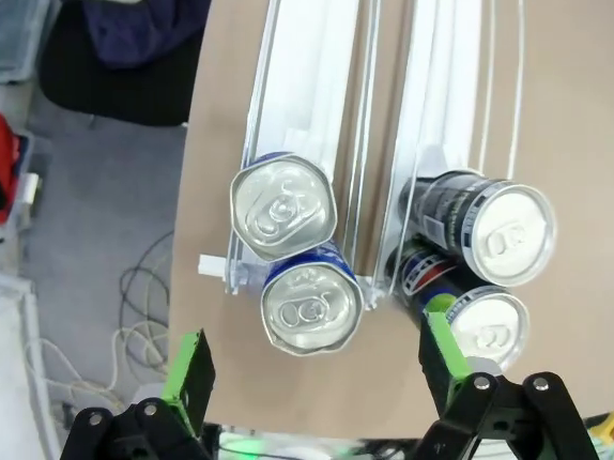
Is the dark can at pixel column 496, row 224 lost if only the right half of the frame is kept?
No.
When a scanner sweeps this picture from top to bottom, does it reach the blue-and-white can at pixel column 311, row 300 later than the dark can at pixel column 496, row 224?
Yes.
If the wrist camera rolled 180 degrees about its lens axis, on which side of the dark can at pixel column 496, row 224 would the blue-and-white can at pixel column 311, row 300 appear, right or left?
Right.
